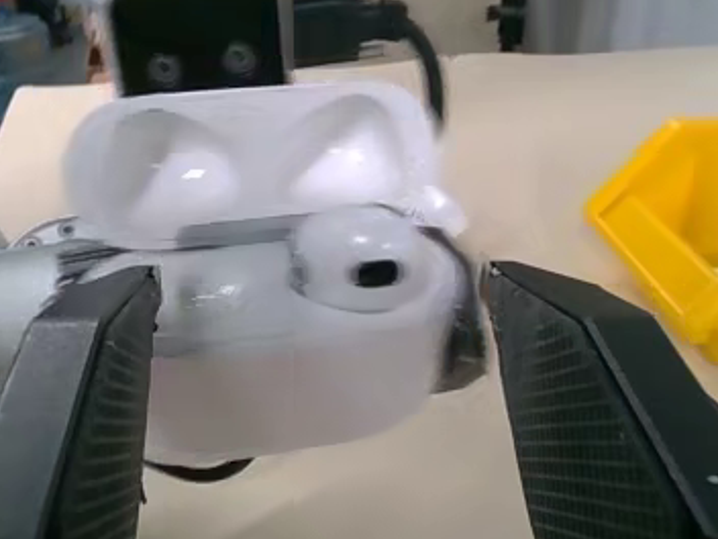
(1) Which has the larger distance to the camera, the point at [345, 288] or the point at [582, 380]?
Solution: The point at [345, 288].
(2) Which has the larger distance to the camera, the point at [415, 323] or the point at [156, 90]?
Solution: The point at [156, 90].
(3) Which has the larger distance to the camera, the point at [692, 209] or the point at [290, 168]?
Solution: The point at [692, 209].
(4) camera to the point at [207, 488] distance pls
Solution: Somewhere near 0.285 metres.
(5) what's the real distance the point at [290, 168] to the point at [345, 288]
Solution: My estimate is 0.043 metres.
(6) what's the real distance the point at [415, 323] to the point at [207, 488]
Solution: 0.179 metres
